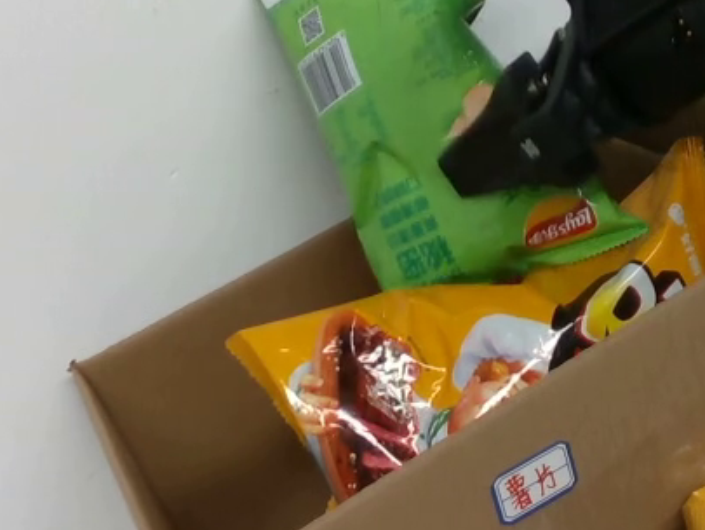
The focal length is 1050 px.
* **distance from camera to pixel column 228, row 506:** 62.3 centimeters.
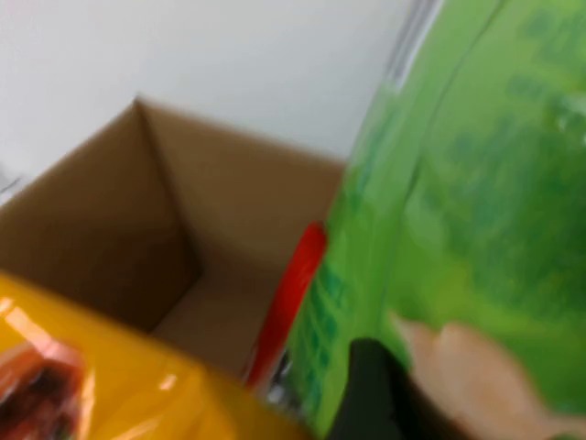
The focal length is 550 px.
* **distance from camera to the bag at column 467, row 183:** 9.8 centimeters.
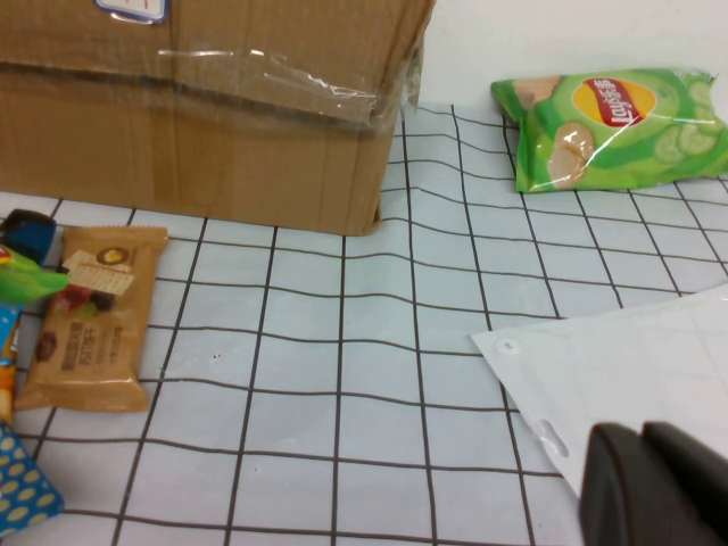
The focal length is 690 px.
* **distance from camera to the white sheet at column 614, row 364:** 43.2 centimeters.
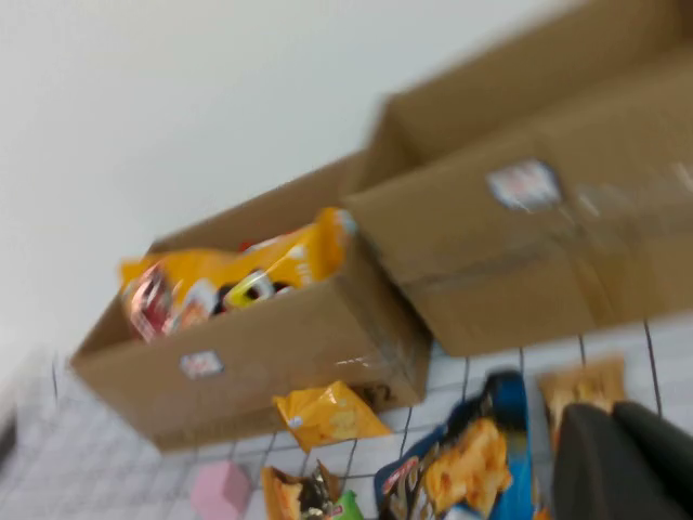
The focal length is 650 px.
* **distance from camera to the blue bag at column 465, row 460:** 42.2 centimeters.
